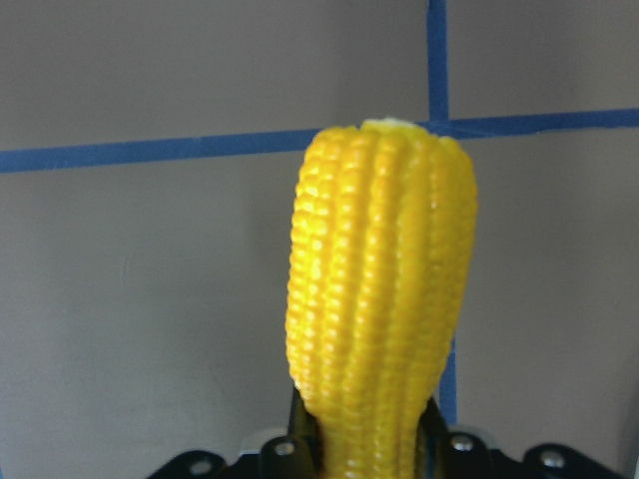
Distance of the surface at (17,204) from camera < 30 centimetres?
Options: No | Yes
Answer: Yes
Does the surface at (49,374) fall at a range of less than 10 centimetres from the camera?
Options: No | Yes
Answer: No
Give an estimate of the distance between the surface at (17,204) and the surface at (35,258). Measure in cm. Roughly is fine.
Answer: 3 centimetres
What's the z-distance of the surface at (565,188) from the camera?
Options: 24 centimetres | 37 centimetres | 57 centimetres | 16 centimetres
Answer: 24 centimetres
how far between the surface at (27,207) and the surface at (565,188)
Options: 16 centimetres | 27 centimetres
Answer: 27 centimetres
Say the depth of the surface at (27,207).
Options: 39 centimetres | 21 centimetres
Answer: 21 centimetres
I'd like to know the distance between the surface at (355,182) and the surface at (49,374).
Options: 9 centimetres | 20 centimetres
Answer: 20 centimetres
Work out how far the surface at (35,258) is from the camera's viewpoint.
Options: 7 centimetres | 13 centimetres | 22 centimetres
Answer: 22 centimetres
